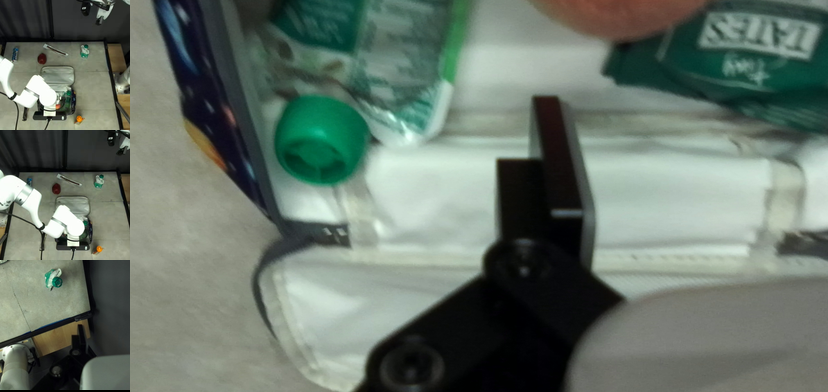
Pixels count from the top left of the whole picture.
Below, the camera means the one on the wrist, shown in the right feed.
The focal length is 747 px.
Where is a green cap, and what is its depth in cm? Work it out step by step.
Pixel: (321, 139)
Endpoints: (277, 118), (363, 162)
Size in pixels = sqrt((363 - 277)^2 + (162 - 118)^2) = 97 px
Real size: about 3.2 cm
Depth = focal length * real size / size in pixels = 747 * 3.2 / 97 = 24.6 cm
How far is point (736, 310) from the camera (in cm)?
7.7
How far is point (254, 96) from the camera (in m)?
0.234
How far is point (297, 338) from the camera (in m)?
0.382
